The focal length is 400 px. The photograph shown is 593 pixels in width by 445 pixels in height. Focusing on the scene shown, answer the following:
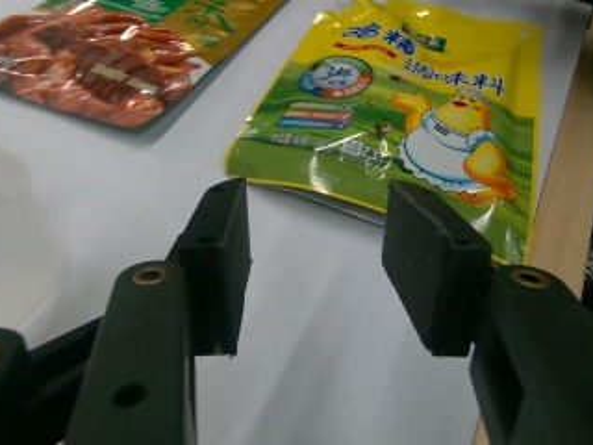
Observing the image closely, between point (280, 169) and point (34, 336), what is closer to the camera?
point (34, 336)

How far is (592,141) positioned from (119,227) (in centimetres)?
28.8

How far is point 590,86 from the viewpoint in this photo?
298 millimetres

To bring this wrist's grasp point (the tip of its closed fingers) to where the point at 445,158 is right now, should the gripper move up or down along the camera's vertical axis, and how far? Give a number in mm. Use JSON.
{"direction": "up", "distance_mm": 38}

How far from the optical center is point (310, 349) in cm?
15.7

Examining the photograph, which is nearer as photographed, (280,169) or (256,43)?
(280,169)

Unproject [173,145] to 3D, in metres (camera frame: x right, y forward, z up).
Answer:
(-0.068, 0.221, 0.043)

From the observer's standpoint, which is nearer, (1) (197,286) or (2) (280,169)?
(1) (197,286)

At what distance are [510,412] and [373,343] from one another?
94mm

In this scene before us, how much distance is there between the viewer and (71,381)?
66 mm

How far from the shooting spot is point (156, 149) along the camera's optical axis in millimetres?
219

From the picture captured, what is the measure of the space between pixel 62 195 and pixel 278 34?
0.190 meters

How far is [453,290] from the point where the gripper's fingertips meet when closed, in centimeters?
4.0

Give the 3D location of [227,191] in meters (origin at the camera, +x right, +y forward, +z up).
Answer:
(-0.018, 0.105, 0.008)

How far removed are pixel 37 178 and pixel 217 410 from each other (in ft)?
0.492

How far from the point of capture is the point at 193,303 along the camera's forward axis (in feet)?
0.266

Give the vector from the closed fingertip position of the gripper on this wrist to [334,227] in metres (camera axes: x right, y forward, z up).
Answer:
(0.010, 0.080, 0.005)

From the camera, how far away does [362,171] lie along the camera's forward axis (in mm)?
188

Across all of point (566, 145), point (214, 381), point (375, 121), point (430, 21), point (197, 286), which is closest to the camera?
point (197, 286)

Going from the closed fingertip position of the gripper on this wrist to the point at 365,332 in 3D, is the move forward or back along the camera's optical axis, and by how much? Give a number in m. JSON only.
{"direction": "forward", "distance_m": 0.048}

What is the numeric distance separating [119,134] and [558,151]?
266 millimetres

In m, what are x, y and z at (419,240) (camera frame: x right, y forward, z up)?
(0.028, 0.093, -0.004)

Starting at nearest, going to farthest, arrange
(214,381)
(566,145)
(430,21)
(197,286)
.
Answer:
1. (197,286)
2. (214,381)
3. (566,145)
4. (430,21)

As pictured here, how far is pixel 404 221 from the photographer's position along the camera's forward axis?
101mm

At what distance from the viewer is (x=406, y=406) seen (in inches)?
5.72

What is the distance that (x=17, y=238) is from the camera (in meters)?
0.180

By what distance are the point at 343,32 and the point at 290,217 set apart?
137 millimetres
